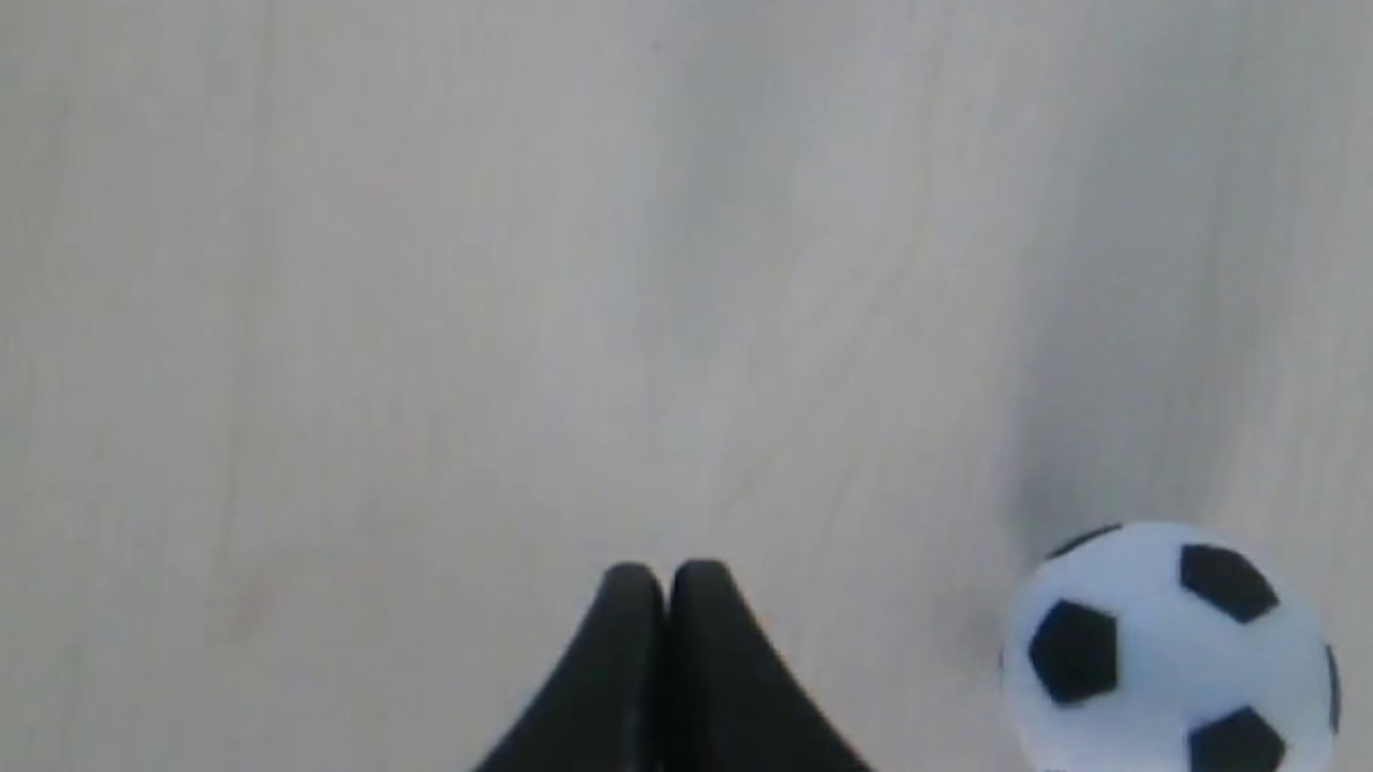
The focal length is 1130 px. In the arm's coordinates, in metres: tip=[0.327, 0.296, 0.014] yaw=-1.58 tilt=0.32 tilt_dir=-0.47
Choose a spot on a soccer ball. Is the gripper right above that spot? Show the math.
Soccer ball: pixel (1169, 683)
Spot straight below the gripper: (650, 597)
Gap right in the image: about 0.045 m
Gap up in the image: about 0.001 m
Image right, in the arm's axes = (cos(yaw), sin(yaw)) = (cos(-1.58), sin(-1.58)) = (-0.009, -1.000)
Image up, in the arm's axes = (-sin(yaw), cos(yaw)) = (1.000, -0.009)
Move = gap right * image right + gap up * image up = 0.045 * (-0.009, -1.000) + 0.001 * (1.000, -0.009) = (0.001, -0.045) m
New position = tip + move = (0.327, 0.296) + (0.001, -0.045) = (0.328, 0.251) m
Distance to move = sqrt(0.001^2 + (-0.045)^2) = 0.045 m
Lined up (within 0.02 m)? 0.045 >= 0.02, so no
